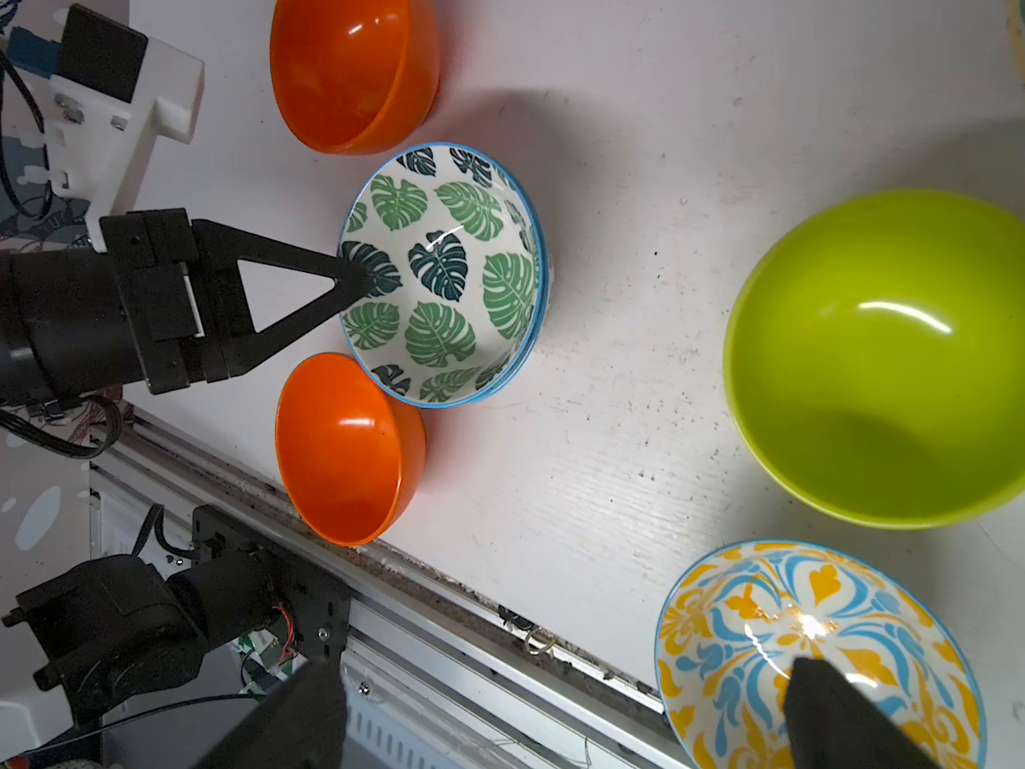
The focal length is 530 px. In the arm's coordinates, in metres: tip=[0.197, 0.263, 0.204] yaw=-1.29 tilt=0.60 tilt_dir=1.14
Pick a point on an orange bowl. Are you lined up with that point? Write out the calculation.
Orange bowl: pixel (354, 49)
Going straight down, the gripper lands at: (744, 466)
Gap right in the picture ≈ -0.236 m
Gap up in the picture ≈ 0.224 m
Picture right, in the arm's axes = (cos(yaw), sin(yaw)) = (cos(-1.29), sin(-1.29)) = (0.277, -0.961)
Picture up, in the arm's axes = (-sin(yaw), cos(yaw)) = (0.961, 0.277)
Move = gap right · picture right + gap up · picture up = -0.236 · (0.277, -0.961) + 0.224 · (0.961, 0.277) = (0.150, 0.289) m
Target = tip + move = (0.197, 0.263) + (0.150, 0.289) = (0.347, 0.552) m
Distance to move = √(0.150² + 0.289²) = 0.326 m
Lined up (within 0.02 m)? 0.326 ≥ 0.02, so no
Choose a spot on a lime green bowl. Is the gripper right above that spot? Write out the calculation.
Lime green bowl: pixel (910, 344)
Going straight down, the gripper lands at: (744, 466)
Gap right in the picture ≈ 0.066 m
Gap up in the picture ≈ 0.058 m
Picture right, in the arm's axes = (cos(yaw), sin(yaw)) = (cos(-1.29), sin(-1.29)) = (0.277, -0.961)
Picture up, in the arm's axes = (-sin(yaw), cos(yaw)) = (0.961, 0.277)
Move = gap right · picture right + gap up · picture up = 0.066 · (0.277, -0.961) + 0.058 · (0.961, 0.277) = (0.074, -0.047) m
Target = tip + move = (0.197, 0.263) + (0.074, -0.047) = (0.271, 0.216) m
Distance to move = √(0.074² + (-0.047)²) = 0.088 m
Lined up (within 0.02 m)? 0.088 ≥ 0.02, so no
